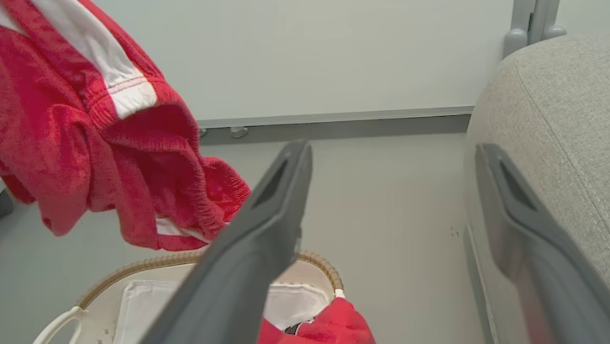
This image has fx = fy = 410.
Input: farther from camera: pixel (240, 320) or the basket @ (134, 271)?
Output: The basket @ (134, 271)
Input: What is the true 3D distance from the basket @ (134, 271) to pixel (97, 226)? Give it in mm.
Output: 355 millimetres
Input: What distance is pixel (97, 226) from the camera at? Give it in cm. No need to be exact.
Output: 84 centimetres
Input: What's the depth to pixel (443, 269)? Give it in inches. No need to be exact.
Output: 24 inches
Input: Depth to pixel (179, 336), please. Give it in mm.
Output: 67 millimetres
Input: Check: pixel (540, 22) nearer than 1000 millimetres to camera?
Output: Yes
